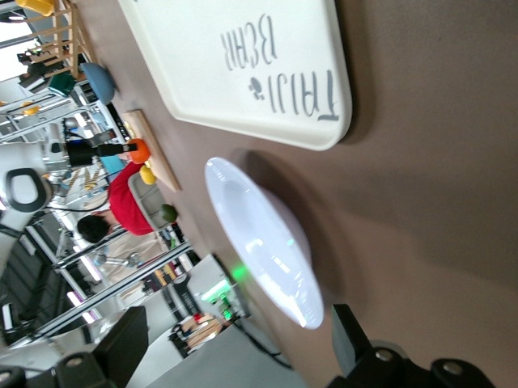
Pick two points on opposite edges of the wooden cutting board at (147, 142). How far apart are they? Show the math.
Actual size ≈ 25.4 cm
Opposite edges: (129, 110), (175, 192)
Apparent size = √((175 - 129)² + (192 - 110)²) = 94 px
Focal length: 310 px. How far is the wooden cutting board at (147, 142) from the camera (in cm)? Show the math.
Depth = focal length × actual size / apparent size = 310 × 25.4 / 94 = 83.8 cm
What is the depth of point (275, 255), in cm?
40.1
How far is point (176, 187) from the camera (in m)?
0.88
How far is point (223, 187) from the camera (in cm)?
38.2
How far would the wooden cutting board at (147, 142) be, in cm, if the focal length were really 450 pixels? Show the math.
Depth = focal length × actual size / apparent size = 450 × 25.4 / 94 = 121.6 cm
